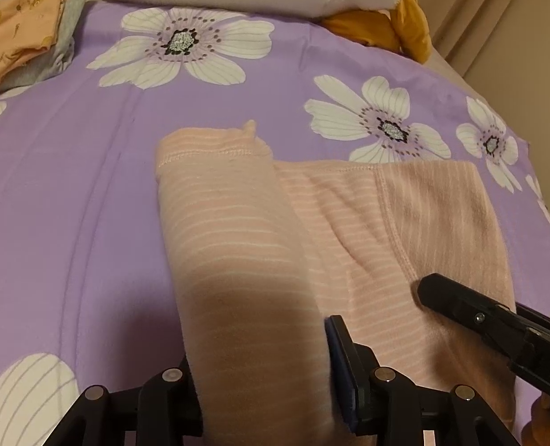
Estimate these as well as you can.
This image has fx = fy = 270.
[request] depth of the purple flowered bedspread @ (62, 180)
A rough figure will do.
[reply] 6 inches.
[request] If you stretched a string from the point at (304, 191) straight to the purple flowered bedspread @ (62, 180), how long would it be? A rough figure will do.
[reply] 6 inches.
[request] How much distance separates the camera from the point at (420, 278)? A rough figure will do.
[reply] 5 inches.
